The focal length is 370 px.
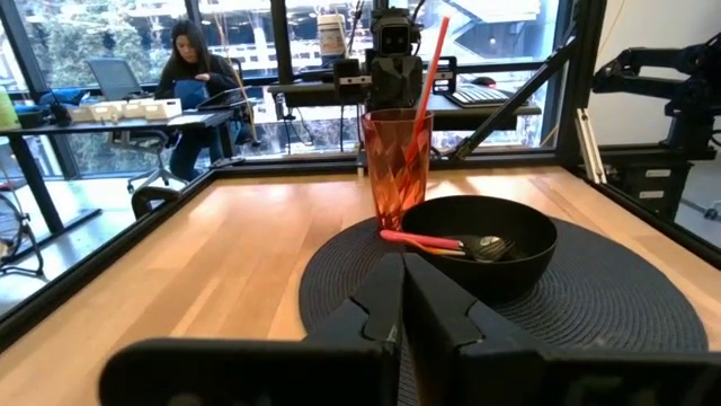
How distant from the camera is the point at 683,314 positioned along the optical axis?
0.331 metres

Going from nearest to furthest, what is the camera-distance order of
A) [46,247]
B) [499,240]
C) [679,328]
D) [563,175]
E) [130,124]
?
[679,328], [499,240], [563,175], [130,124], [46,247]

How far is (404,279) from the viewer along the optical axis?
87 mm

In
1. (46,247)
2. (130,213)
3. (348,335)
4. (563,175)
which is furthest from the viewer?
(130,213)

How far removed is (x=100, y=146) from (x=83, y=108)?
1.565 metres

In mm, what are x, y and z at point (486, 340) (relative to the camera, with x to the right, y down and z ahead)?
(20, 22, 59)

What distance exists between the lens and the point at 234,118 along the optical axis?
93.13 inches

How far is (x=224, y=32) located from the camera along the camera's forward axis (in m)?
3.174

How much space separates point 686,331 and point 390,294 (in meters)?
0.372

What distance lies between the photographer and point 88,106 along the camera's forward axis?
214.0cm

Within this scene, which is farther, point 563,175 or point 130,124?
point 130,124

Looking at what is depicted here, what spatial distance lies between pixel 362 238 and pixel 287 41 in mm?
907

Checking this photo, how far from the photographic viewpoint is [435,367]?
0.229ft

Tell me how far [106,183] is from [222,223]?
3776 mm

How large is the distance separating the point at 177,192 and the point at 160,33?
3.266 metres

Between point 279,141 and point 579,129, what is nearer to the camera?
point 579,129

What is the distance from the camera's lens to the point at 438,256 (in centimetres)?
34.2

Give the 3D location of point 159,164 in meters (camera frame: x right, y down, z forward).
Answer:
(-1.810, -0.374, 3.205)

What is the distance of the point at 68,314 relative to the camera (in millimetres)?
382

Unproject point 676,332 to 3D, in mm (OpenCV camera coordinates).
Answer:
(270, 109, 312)

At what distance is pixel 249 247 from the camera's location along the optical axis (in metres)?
0.498

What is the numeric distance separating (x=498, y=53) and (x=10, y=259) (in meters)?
3.849
